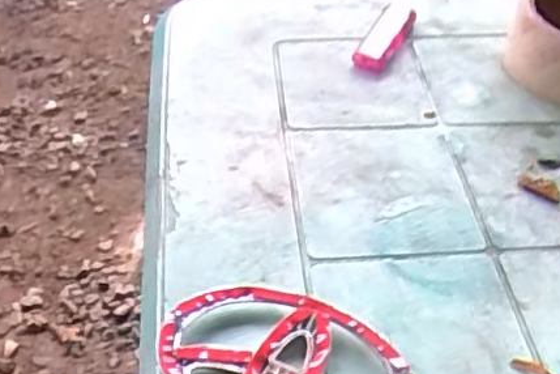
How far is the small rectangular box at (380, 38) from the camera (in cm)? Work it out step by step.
Edge pixels: (408, 5), (362, 71)
Actual size ≈ 5.7 cm
Size in pixels = √((408 - 362)² + (71 - 5)²) = 80 px
Focal length ≈ 740 px
Depth = focal length · actual size / size in pixels = 740 · 5.7 / 80 = 52.7 cm
